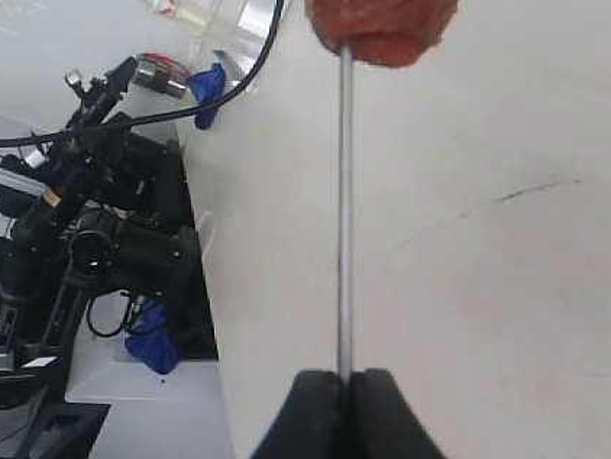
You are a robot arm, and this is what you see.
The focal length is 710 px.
**Okay, how far behind the surface at (x=584, y=62) does the surface at (x=118, y=309) sit? Answer in a sentence.**
The front-to-back separation from the surface at (x=584, y=62) back to the surface at (x=118, y=309) is 0.93 meters.

**Which sits further from the lens, the surface at (x=365, y=188) or the surface at (x=144, y=89)? Answer in a sentence.**
Comparing the surface at (x=144, y=89) with the surface at (x=365, y=188), the object at greater depth is the surface at (x=144, y=89).

**What's the distance from my viewpoint to the surface at (x=26, y=313)? Answer in a sentence.**
The surface at (x=26, y=313) sits 1.27 meters from the camera.

